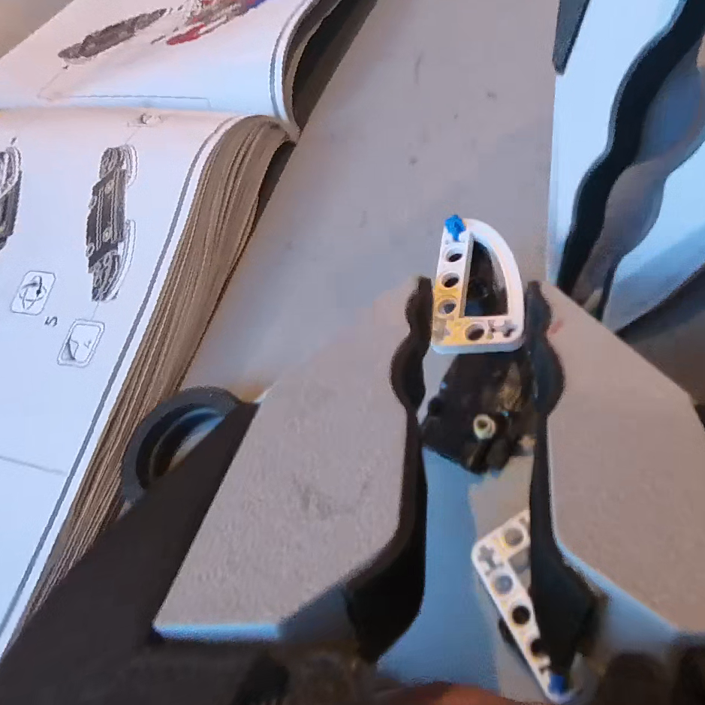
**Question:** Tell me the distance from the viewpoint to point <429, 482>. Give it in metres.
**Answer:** about 0.174 metres

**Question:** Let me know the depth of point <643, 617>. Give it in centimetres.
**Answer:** about 6.0 centimetres

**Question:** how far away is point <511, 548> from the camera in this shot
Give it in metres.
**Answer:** about 0.145 metres

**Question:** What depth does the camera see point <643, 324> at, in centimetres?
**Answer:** about 16.6 centimetres

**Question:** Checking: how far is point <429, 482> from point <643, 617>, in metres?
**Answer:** about 0.115 metres

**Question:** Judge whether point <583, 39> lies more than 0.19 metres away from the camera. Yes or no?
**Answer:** no

